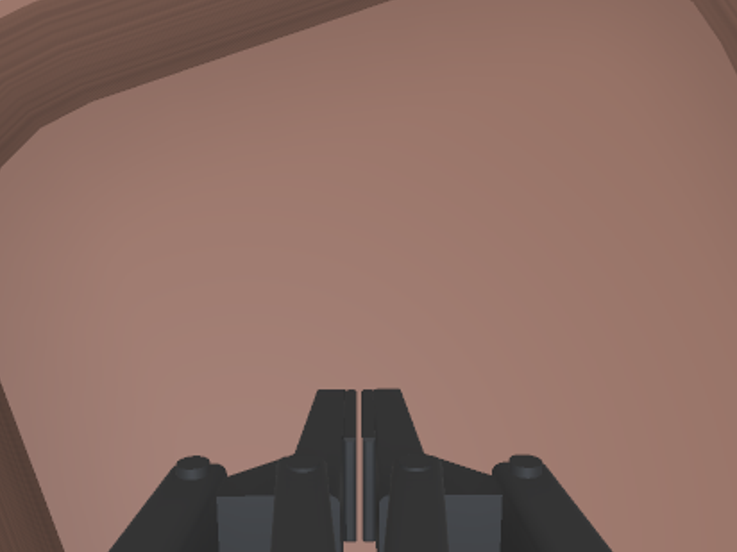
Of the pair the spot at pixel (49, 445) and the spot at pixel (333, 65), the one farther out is the spot at pixel (333, 65).
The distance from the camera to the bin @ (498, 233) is 22 centimeters.
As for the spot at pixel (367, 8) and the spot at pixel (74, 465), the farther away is the spot at pixel (367, 8).
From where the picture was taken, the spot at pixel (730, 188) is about 24 centimeters away.
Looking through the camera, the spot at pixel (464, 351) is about 21 centimeters away.
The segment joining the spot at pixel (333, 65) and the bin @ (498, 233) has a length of 7 centimeters.
